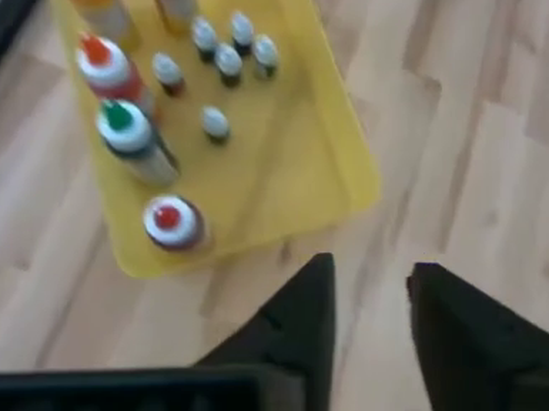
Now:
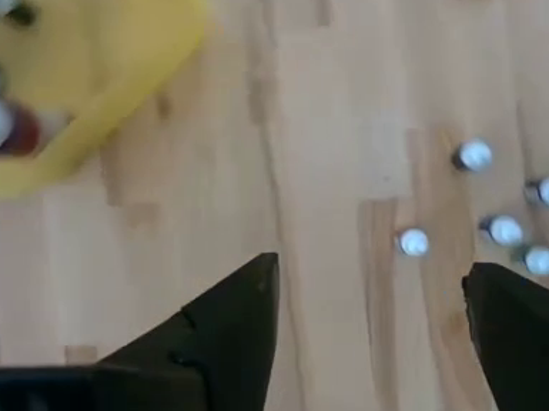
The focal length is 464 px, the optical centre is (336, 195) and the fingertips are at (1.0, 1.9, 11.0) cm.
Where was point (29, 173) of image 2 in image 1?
[157, 262]
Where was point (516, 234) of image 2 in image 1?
out of view
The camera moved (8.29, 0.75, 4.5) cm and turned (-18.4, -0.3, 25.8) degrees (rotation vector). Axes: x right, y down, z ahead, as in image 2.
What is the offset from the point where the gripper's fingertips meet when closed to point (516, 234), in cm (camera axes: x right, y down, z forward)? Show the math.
In image 1: out of view, so can't triangulate
Depth by eye ~ 30.7 cm
Right of the camera = (x - centre x) * depth / focal length = (516 - 336) * 30.7 / 464 = 11.9 cm
Down from the camera = (y - centre y) * depth / focal length = (234 - 195) * 30.7 / 464 = 2.6 cm
From the fingertips = (right, down, depth) - fingertips = (11.9, 2.6, 30.7) - (1.0, 1.9, 11.0) = (10.9, 0.7, 19.7) cm
Would the fingertips close on that exact spot? no
